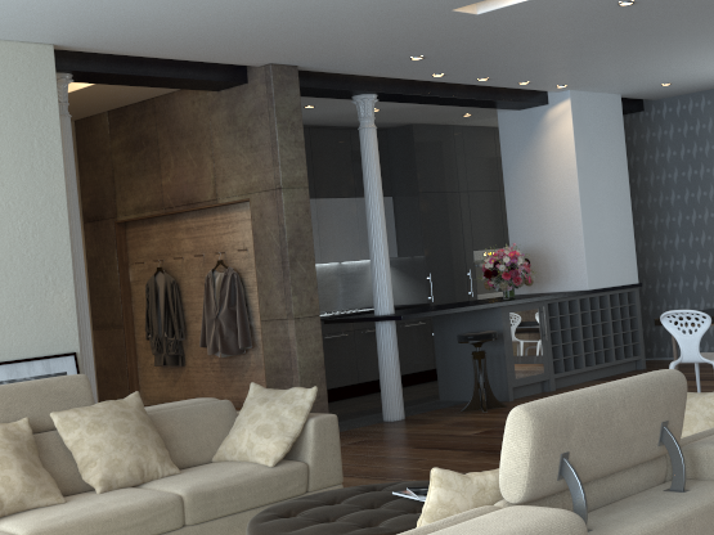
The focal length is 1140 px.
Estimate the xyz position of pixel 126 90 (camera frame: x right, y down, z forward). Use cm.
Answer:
(-188, -146, 961)

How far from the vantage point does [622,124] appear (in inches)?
476

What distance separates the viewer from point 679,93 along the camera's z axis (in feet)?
40.7

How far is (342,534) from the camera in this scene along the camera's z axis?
434cm

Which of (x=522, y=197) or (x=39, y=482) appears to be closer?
(x=39, y=482)

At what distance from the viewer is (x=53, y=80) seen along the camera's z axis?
7.64 m

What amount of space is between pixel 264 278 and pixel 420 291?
4.41 meters

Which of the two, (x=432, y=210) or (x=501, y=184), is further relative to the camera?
(x=501, y=184)

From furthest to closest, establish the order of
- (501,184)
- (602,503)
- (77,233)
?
(501,184), (77,233), (602,503)

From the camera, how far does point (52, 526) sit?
507 cm

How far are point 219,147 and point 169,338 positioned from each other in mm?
1804

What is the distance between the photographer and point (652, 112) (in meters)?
12.9

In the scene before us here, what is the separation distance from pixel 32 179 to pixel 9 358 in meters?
1.14

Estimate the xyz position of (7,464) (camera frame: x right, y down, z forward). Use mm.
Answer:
(-1567, 889, 5361)

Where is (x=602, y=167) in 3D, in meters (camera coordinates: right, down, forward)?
(2.58, -1.05, 11.80)

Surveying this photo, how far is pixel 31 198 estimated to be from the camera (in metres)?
7.49

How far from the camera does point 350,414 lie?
10880 millimetres

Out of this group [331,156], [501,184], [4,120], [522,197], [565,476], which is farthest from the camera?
[501,184]

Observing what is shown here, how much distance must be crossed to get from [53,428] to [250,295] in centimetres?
365

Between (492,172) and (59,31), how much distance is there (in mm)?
7610

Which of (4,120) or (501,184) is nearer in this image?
(4,120)

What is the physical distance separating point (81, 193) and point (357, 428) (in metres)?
3.50

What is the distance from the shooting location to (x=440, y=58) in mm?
9188
